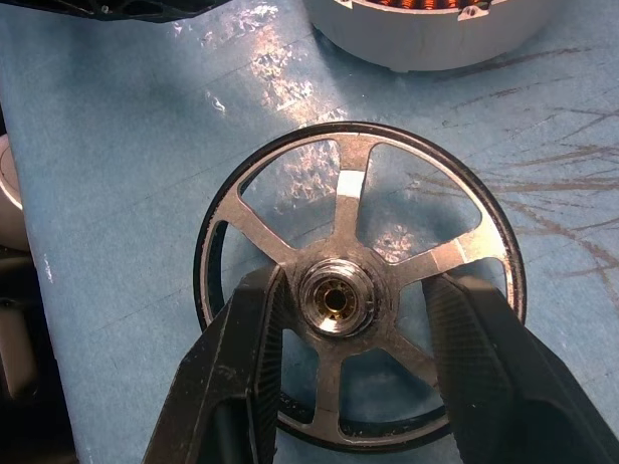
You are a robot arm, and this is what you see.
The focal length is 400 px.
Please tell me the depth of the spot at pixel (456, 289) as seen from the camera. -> The estimated depth of the spot at pixel (456, 289) from the camera is 7.8 centimeters.
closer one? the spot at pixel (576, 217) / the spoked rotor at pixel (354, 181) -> Comparing the spot at pixel (576, 217) with the spoked rotor at pixel (354, 181), the nearer to the camera is the spoked rotor at pixel (354, 181).
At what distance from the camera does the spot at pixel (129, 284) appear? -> In camera coordinates, the spot at pixel (129, 284) has a depth of 13.8 centimeters.
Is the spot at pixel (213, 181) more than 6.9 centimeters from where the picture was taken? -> Yes.
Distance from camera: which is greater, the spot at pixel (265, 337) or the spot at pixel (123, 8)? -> Between the spot at pixel (265, 337) and the spot at pixel (123, 8), the greater distance from the camera belongs to the spot at pixel (123, 8).
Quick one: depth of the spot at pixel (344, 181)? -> From the lens, the spot at pixel (344, 181) is about 9.5 centimeters away.
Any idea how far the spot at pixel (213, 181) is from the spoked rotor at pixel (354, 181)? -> The distance of the spot at pixel (213, 181) from the spoked rotor at pixel (354, 181) is about 6.6 centimeters.
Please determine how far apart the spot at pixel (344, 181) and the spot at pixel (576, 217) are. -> The segment joining the spot at pixel (344, 181) and the spot at pixel (576, 217) has a length of 7.9 centimeters.
